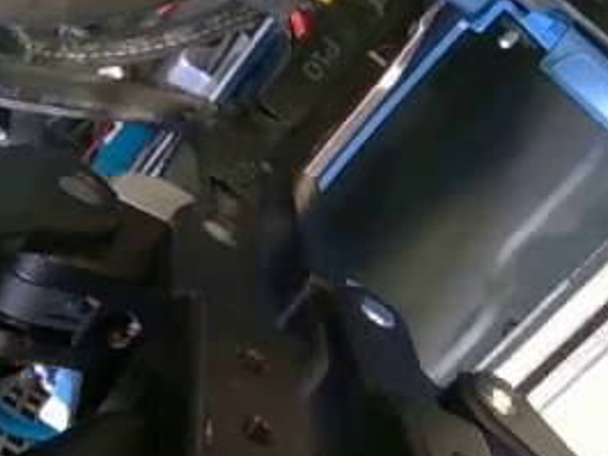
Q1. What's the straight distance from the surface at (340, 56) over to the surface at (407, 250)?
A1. around 9.3 centimeters

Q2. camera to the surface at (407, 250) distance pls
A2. around 23.5 centimeters

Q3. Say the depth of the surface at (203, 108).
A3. around 15.2 centimeters

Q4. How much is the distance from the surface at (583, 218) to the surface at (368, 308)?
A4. around 7.0 centimeters

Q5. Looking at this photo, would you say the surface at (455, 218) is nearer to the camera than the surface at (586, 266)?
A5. no

